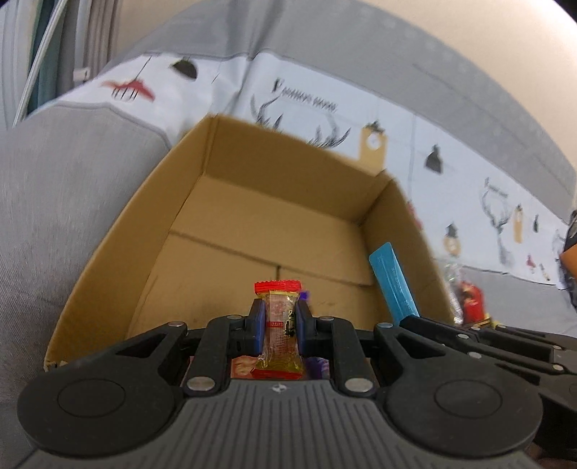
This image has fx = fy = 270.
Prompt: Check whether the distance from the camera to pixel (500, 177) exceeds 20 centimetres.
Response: Yes

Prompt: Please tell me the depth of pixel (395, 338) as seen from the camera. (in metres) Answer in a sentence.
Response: Pixel (395, 338) has a depth from the camera of 0.084 metres.

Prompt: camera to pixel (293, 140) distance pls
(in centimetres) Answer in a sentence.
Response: In camera coordinates, pixel (293, 140) has a depth of 33.8 centimetres.

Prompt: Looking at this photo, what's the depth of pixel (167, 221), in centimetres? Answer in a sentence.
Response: Pixel (167, 221) lies at roughly 26.8 centimetres from the camera.

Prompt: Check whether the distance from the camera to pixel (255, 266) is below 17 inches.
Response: Yes

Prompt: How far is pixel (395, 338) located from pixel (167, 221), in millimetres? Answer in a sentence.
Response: From pixel (395, 338) to pixel (167, 221) it is 252 millimetres.

